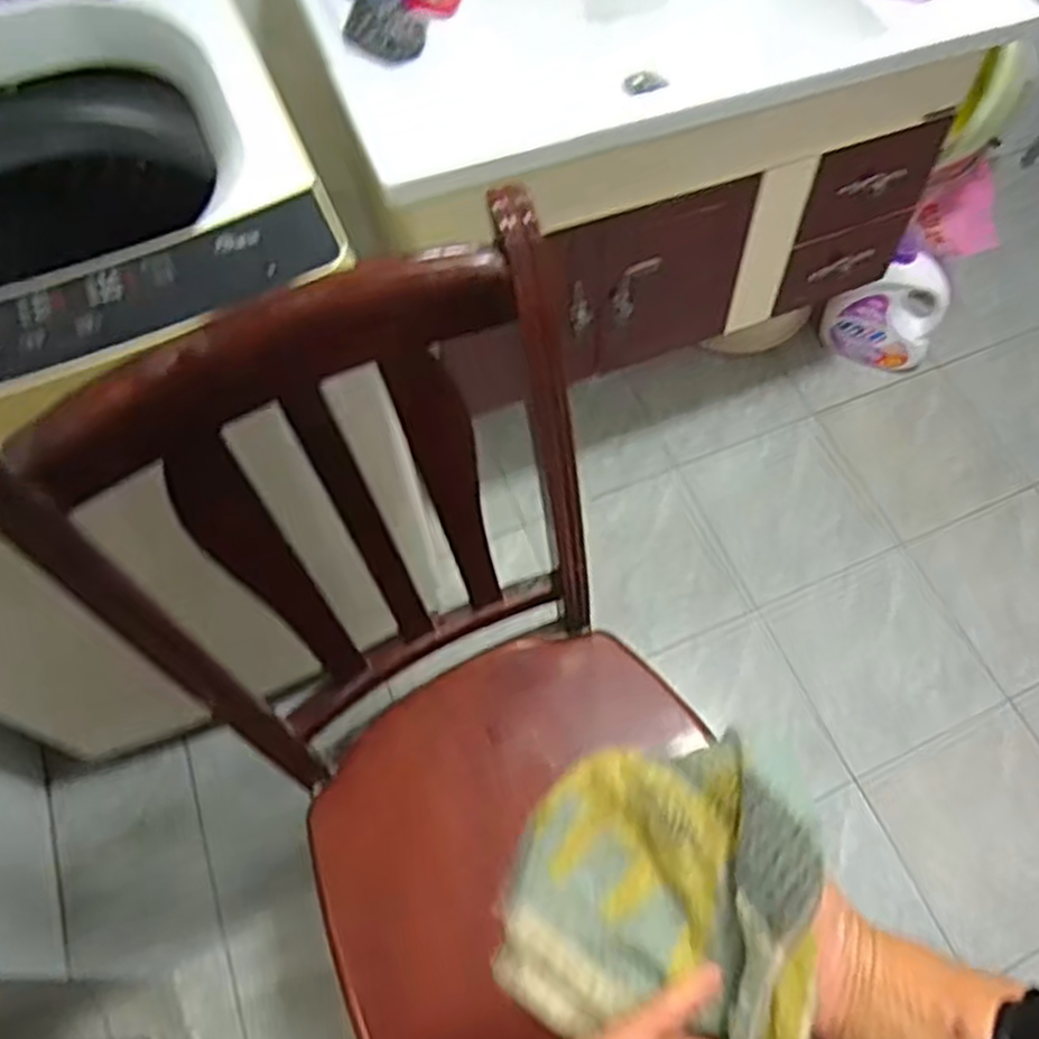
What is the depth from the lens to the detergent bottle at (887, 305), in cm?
160.3
